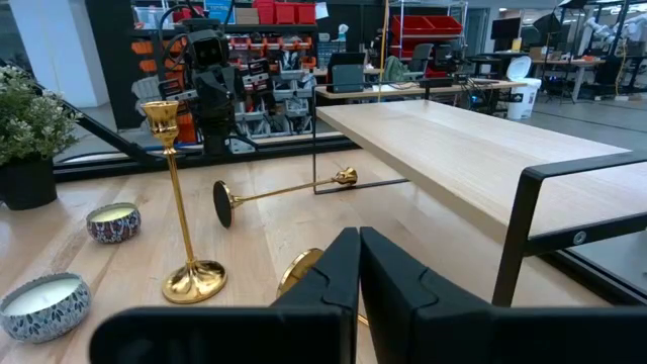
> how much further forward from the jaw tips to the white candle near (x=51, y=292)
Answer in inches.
About 5.9 inches.
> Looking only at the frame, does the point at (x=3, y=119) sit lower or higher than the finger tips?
In the frame, the point at (x=3, y=119) appears higher than the finger tips.
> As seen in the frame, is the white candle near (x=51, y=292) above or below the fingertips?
In the frame, the white candle near (x=51, y=292) is below the fingertips.
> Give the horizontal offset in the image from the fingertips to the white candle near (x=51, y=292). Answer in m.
0.267 metres left, roughly.
